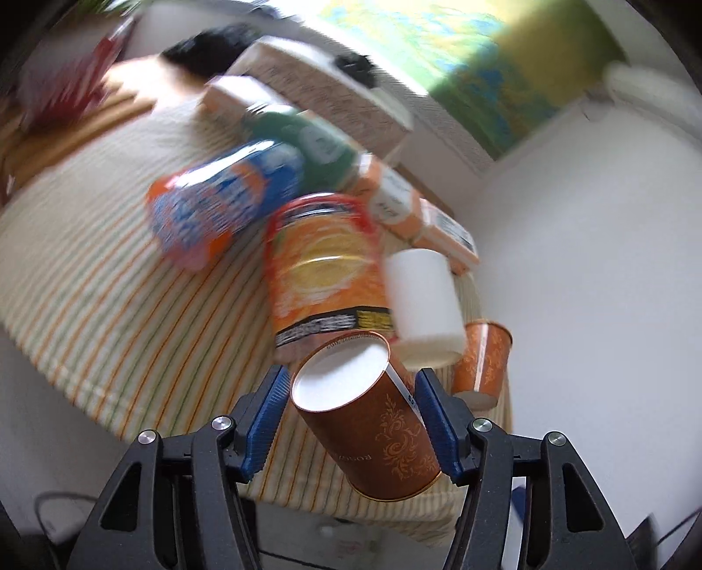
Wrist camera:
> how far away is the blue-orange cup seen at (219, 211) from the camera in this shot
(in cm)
14.0 cm from the camera.
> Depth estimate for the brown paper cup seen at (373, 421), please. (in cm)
Looks like 10.4 cm.
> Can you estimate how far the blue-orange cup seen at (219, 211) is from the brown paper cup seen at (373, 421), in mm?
Somewhere around 139 mm.
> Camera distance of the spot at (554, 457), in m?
Roughly 0.052 m.
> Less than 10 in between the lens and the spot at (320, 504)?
Yes
